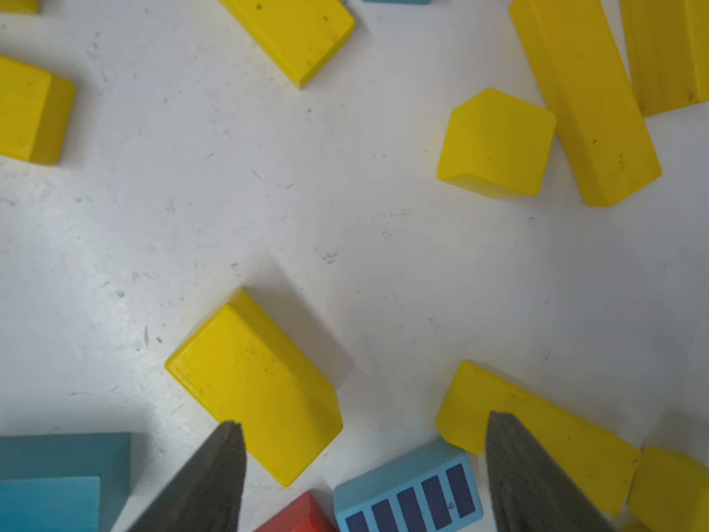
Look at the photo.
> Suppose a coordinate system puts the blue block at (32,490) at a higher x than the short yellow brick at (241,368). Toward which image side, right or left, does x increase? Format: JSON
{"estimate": "left"}
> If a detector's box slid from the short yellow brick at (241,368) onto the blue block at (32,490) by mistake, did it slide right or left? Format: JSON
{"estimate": "left"}
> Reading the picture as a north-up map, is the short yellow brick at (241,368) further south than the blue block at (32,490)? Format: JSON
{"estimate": "no"}
